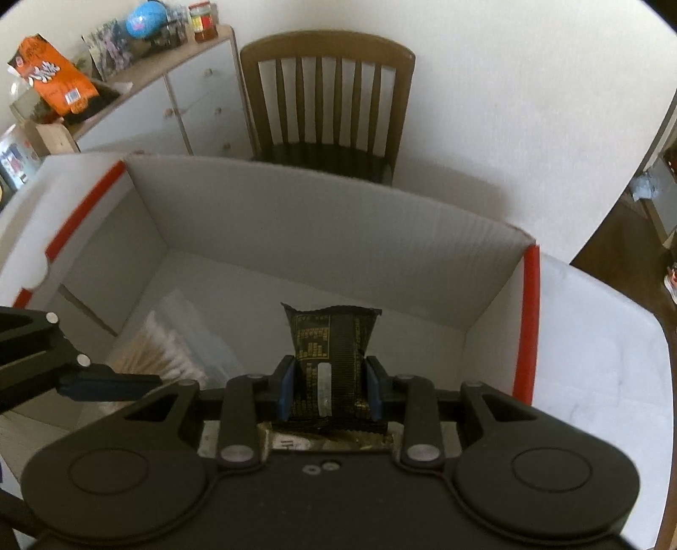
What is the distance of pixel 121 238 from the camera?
0.689 feet

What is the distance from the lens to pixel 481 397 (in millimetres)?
80

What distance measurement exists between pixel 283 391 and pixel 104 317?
0.204m

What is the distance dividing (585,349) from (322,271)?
246mm

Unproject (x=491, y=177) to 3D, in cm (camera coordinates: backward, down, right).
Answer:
(-86.0, -35.4, 50.8)

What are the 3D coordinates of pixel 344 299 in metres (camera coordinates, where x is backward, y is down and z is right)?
(-0.243, 0.008, 0.010)

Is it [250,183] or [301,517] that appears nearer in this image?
[301,517]

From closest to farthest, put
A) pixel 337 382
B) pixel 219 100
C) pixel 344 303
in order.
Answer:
1. pixel 337 382
2. pixel 344 303
3. pixel 219 100

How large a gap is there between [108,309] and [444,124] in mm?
909

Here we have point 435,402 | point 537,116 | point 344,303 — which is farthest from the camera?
point 537,116

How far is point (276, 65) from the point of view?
0.691 metres

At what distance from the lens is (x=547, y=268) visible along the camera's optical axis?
25.7 cm

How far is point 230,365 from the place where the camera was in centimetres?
18.5

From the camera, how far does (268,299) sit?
245 millimetres

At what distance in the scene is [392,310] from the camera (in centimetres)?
23.5

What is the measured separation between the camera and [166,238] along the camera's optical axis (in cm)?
26.1

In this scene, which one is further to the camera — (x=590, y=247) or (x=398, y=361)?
(x=590, y=247)

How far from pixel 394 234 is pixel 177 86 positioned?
789 millimetres

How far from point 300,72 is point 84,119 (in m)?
0.570

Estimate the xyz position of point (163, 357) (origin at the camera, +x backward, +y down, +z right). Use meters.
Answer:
(-0.167, 0.041, -0.100)

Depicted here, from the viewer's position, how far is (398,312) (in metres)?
0.235

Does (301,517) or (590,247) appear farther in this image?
(590,247)

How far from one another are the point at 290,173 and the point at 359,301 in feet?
0.380
